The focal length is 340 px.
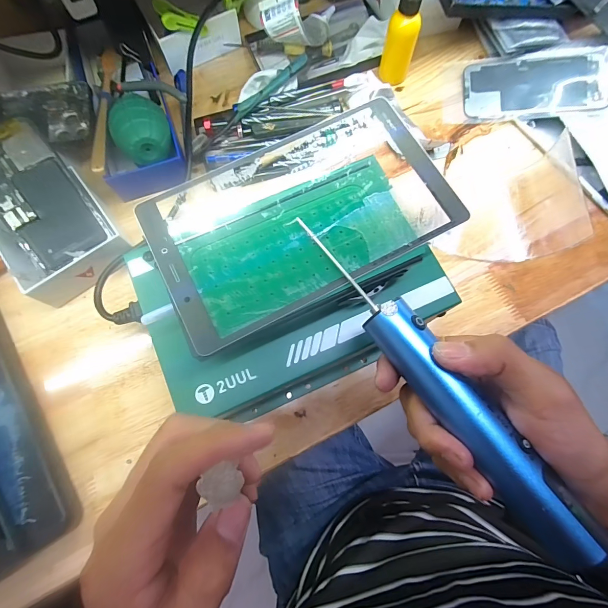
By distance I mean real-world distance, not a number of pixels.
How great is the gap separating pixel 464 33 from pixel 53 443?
0.665m

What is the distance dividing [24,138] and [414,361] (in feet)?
1.338

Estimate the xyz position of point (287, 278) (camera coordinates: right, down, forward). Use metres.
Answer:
(-0.011, -0.017, 0.223)

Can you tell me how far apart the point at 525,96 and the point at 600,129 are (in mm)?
90

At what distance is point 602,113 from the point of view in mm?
386

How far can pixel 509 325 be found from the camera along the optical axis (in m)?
0.351

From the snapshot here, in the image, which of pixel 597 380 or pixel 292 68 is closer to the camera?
pixel 292 68

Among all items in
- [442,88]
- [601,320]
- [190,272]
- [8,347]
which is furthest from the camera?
[601,320]

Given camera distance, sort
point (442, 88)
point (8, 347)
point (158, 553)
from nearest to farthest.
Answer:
point (158, 553), point (8, 347), point (442, 88)

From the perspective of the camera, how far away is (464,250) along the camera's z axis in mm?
373

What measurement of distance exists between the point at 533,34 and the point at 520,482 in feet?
1.649

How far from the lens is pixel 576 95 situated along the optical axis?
0.400m

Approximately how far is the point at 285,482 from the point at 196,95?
506 millimetres

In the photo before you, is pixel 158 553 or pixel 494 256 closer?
pixel 158 553

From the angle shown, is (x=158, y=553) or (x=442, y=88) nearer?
(x=158, y=553)

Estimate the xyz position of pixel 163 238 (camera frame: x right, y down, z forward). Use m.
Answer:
(-0.095, -0.045, 0.228)

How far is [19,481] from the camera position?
0.290m

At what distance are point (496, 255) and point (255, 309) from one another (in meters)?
0.286

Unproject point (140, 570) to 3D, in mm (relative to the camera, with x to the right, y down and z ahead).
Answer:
(-61, 100, 127)

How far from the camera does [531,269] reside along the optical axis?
1.195ft

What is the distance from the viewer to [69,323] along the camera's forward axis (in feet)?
1.149

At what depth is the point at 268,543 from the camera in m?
0.460

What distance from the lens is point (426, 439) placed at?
0.186 m
